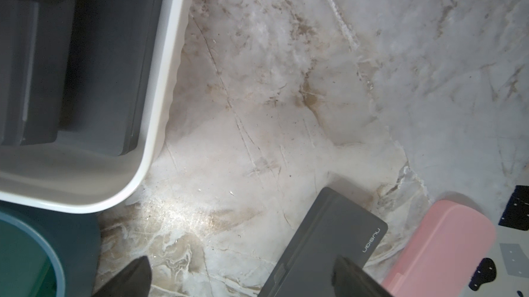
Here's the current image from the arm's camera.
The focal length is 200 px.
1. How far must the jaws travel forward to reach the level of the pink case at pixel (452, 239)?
roughly 4 in
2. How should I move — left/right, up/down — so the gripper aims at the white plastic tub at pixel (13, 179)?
7 in to the left; 0 in up
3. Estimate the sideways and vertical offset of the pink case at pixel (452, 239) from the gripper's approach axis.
9 in to the right; 3 in down
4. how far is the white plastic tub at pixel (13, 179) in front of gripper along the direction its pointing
roughly 2 in
